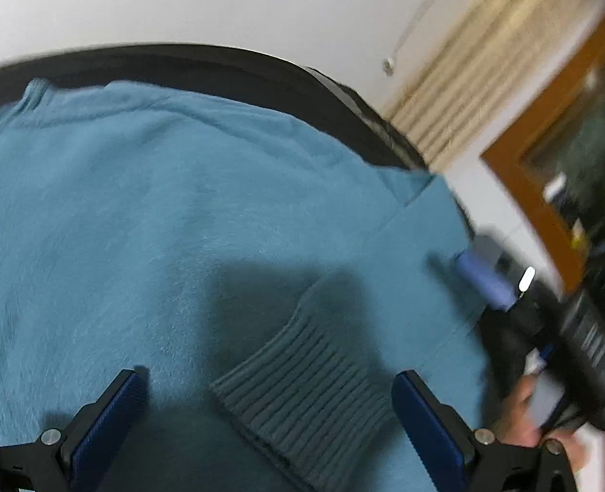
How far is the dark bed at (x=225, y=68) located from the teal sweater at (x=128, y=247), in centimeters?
33.4 centimeters

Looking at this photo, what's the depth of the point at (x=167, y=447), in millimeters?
Maybe 86 millimeters.

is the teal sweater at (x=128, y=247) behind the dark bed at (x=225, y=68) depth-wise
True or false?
false

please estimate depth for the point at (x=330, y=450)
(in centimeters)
I'd estimate 11.5 centimeters.

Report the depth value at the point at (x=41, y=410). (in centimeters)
The camera is 6.5 centimeters from the point at (x=41, y=410).

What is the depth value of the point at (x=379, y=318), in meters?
The camera is 0.183 meters from the point at (x=379, y=318).

